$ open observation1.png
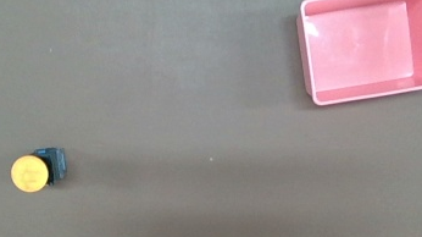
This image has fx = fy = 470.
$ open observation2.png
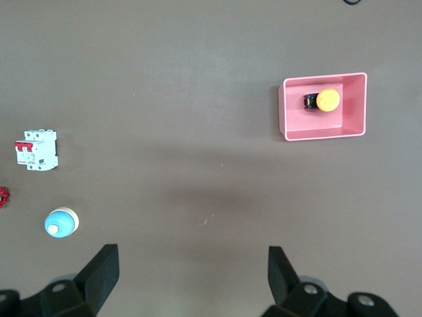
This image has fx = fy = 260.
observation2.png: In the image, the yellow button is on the right.
